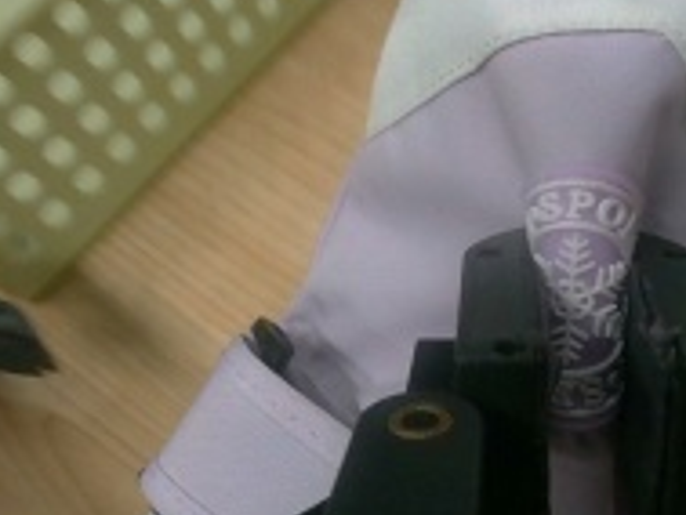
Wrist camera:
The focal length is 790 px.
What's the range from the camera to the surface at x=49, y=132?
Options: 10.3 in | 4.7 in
10.3 in
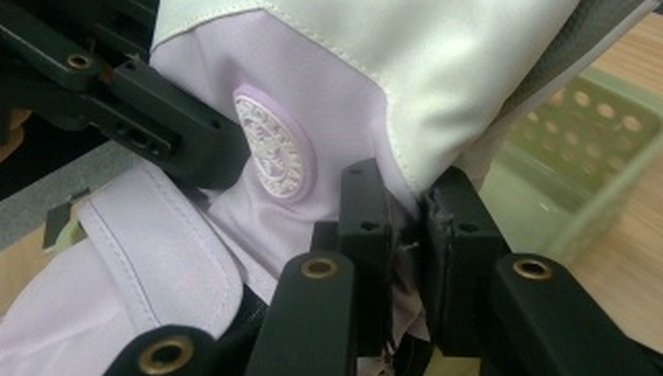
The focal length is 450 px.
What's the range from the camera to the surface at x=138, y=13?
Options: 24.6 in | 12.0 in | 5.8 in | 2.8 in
5.8 in
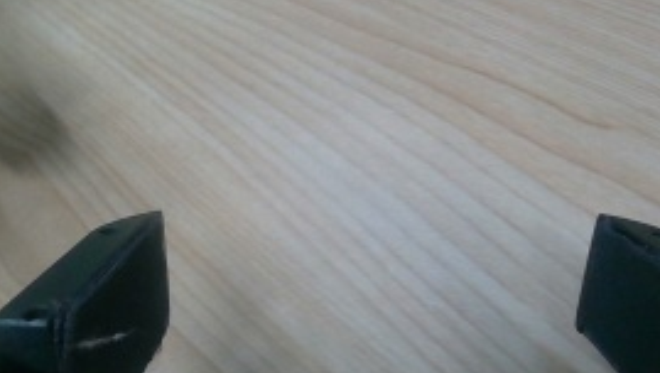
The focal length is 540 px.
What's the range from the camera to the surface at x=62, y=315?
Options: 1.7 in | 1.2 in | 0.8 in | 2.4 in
2.4 in
